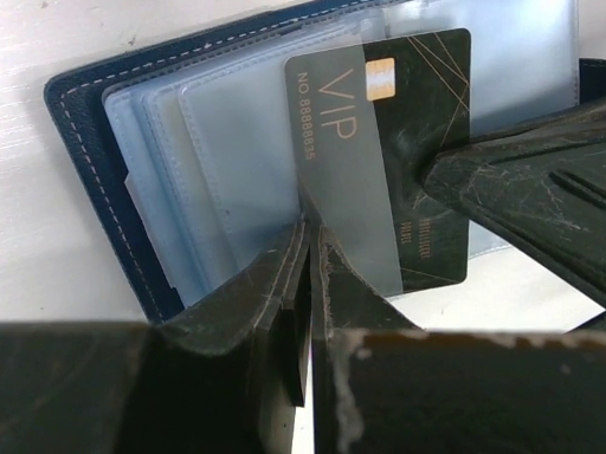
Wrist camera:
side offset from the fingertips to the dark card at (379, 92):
right by 0.02m
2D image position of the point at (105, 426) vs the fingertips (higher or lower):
lower
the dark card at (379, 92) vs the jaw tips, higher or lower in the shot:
higher
